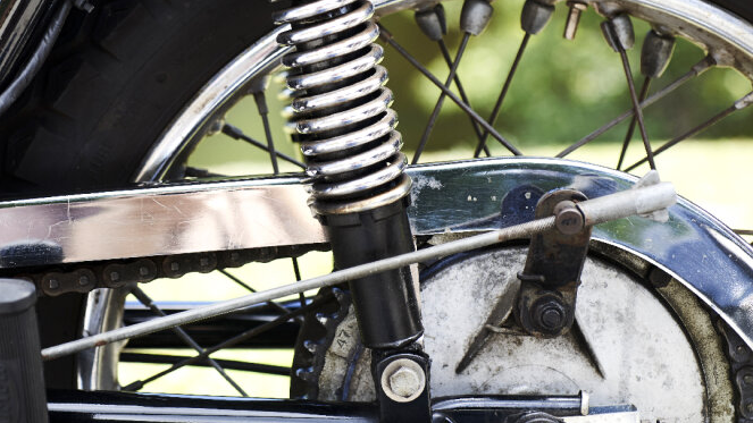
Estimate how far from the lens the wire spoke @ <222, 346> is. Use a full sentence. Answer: From where the picture was taken, the wire spoke @ <222, 346> is about 1016 millimetres away.
